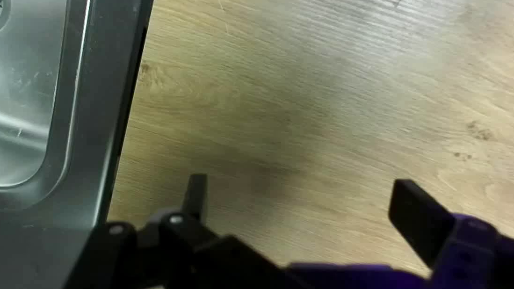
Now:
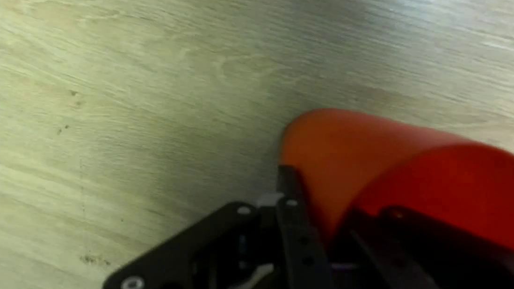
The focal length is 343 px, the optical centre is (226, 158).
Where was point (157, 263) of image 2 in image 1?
on the gripper
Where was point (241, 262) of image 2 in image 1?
out of view
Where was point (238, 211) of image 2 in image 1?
on the gripper
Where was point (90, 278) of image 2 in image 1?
out of view
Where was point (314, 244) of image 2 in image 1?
on the gripper
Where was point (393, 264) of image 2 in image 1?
on the gripper
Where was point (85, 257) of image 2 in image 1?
out of view
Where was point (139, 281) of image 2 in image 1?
on the gripper
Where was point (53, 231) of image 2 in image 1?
out of view
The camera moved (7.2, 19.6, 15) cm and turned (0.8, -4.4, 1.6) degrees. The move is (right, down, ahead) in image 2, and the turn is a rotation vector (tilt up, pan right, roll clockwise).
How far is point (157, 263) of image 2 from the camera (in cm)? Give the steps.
Same point in image 1: it moves with the camera, so can't triangulate
Estimated depth ≈ 9.2 cm
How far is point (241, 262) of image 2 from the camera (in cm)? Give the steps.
Same point in image 1: out of view, so can't triangulate
Estimated depth ≈ 12.1 cm
